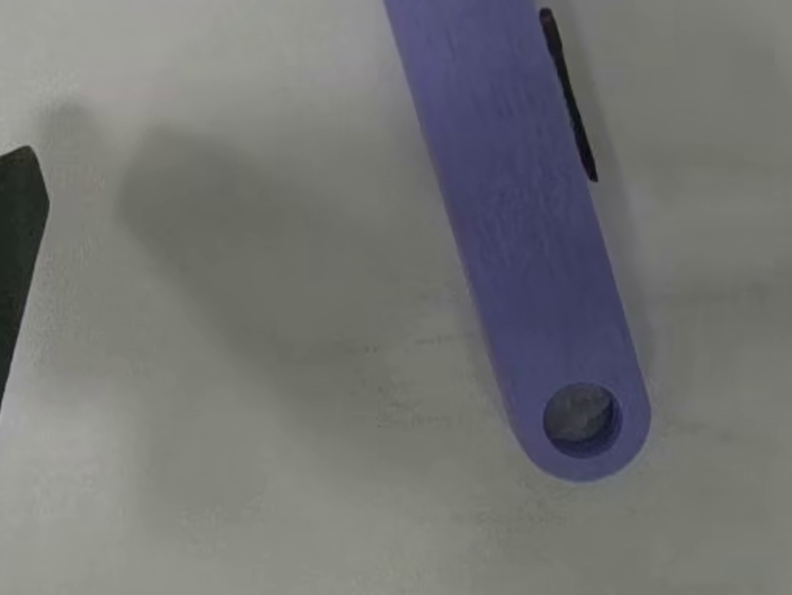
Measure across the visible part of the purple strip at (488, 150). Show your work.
True size: about 1.8 cm
Edge pixels: (436, 166), (570, 126)
Size in pixels = sqrt((570 - 436)^2 + (166 - 126)^2) = 140 px
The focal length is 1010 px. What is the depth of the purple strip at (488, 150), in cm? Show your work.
Depth = focal length * true size / size in pixels = 1010 * 1.8 / 140 = 13.0 cm
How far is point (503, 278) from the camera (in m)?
0.129
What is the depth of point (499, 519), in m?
0.139
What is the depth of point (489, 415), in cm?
13.8
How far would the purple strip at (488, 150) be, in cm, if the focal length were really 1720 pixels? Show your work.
Depth = focal length * true size / size in pixels = 1720 * 1.8 / 140 = 22.1 cm
